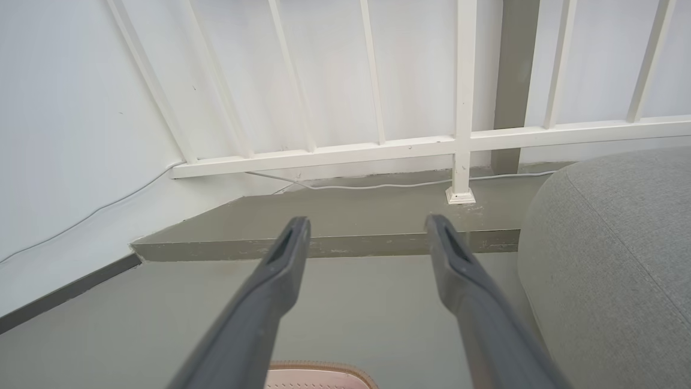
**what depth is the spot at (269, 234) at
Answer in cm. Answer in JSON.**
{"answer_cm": 83.9}

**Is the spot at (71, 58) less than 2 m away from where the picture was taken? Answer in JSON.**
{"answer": true}

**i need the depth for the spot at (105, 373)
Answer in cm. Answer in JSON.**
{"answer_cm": 63.2}

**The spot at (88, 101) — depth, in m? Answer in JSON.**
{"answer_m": 0.756}

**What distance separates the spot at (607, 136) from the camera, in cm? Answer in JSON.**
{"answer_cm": 64.5}

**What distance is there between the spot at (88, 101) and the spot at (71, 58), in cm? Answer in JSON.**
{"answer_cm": 10.4}

